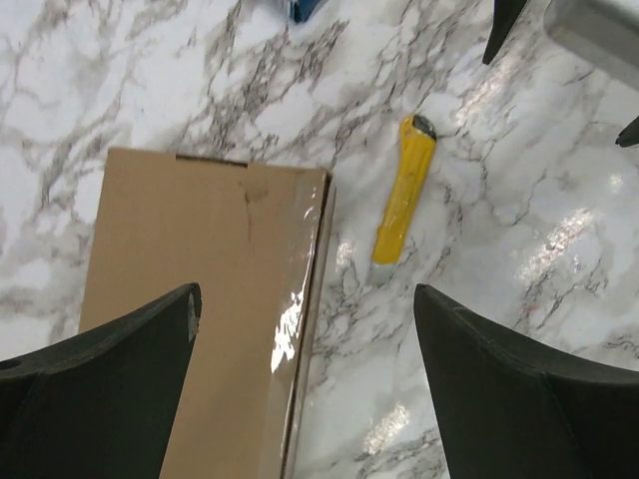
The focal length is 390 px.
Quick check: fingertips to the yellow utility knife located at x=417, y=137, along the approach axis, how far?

19.4 centimetres in the pointing direction.

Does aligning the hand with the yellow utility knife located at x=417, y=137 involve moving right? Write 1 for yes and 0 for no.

1

